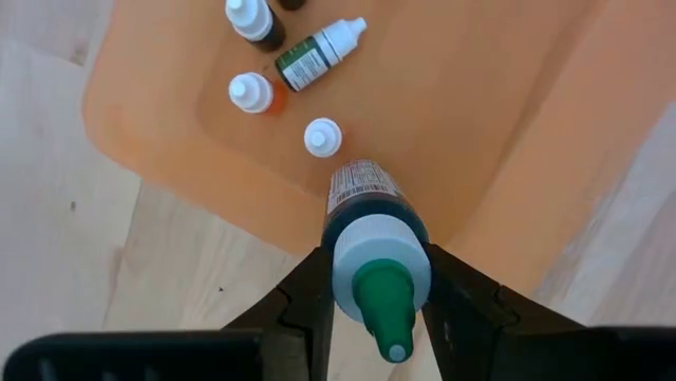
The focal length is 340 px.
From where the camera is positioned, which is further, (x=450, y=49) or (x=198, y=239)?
(x=198, y=239)

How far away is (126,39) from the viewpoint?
0.618ft

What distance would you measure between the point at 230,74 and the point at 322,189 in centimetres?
8.2

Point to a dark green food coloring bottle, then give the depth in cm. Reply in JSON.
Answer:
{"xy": [363, 201], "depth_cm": 10.5}

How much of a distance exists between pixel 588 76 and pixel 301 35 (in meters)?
0.152

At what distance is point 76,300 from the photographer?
0.227 metres

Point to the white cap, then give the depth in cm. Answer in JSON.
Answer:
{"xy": [416, 264], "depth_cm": 8.7}

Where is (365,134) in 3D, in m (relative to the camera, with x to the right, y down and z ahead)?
(0.014, -0.033, 0.191)

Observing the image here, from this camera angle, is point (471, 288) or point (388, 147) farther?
point (388, 147)

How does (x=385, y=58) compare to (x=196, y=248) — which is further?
(x=196, y=248)

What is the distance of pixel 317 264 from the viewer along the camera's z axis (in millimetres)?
89

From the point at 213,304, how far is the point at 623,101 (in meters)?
0.264

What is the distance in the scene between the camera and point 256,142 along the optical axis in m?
0.196

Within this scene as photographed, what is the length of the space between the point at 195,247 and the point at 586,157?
0.233 m

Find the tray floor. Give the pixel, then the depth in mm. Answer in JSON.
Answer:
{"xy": [444, 95], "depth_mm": 184}

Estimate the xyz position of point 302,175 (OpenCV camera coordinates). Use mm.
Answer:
(-22, -11, 198)

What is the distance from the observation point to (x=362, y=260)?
0.087 m

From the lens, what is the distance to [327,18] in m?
0.179

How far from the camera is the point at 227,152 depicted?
198mm

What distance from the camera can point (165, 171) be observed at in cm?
20.3
